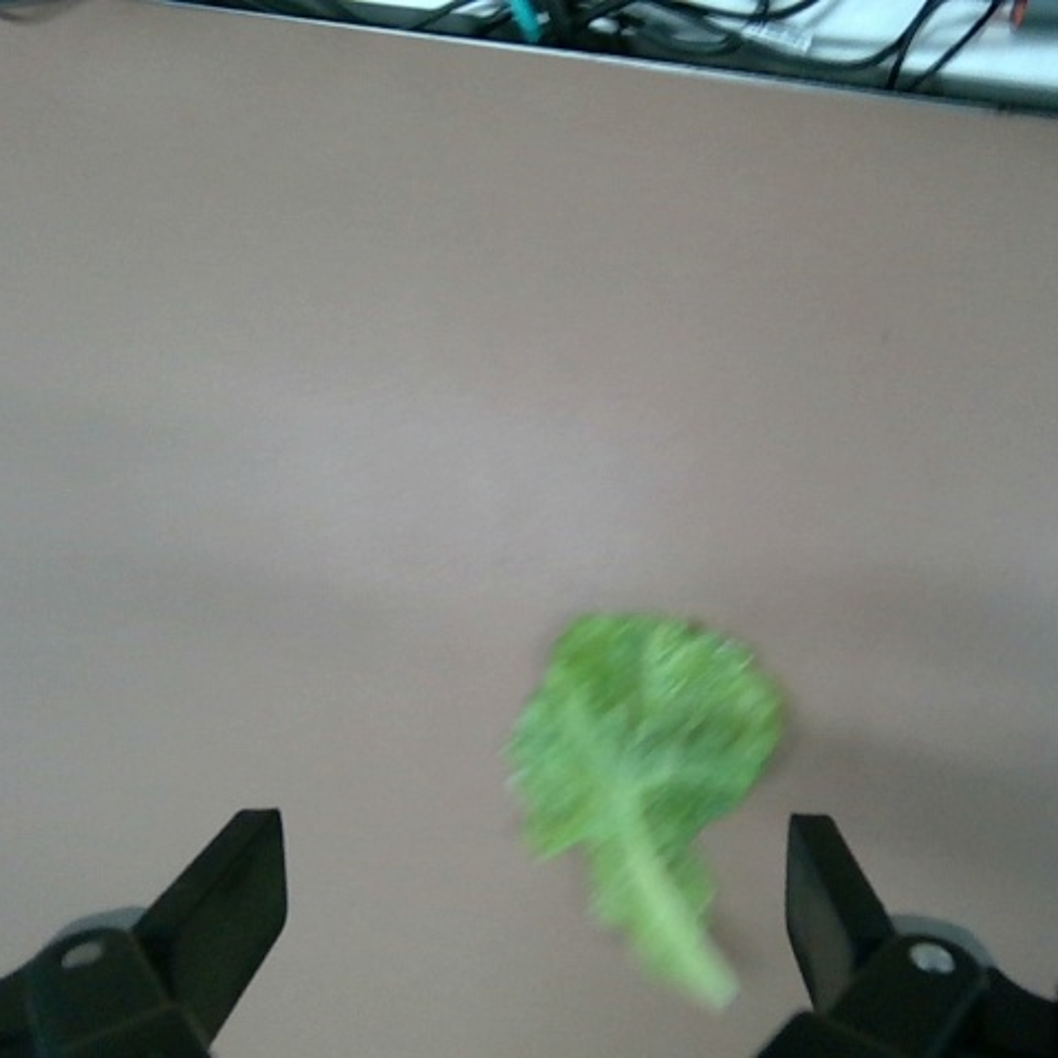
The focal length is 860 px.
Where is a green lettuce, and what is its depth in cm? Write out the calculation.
Location: (649, 732)
Endpoints: (612, 927), (664, 618)
Size in pixels = √((664 − 612)² + (927 − 618)²) = 313 px
Actual size ≈ 14.7 cm
Depth = focal length × actual size ÷ size in pixels = 860 × 14.7 ÷ 313 = 40.4 cm
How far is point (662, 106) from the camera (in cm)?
39.8
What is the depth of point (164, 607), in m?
0.437
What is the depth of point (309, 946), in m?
0.425
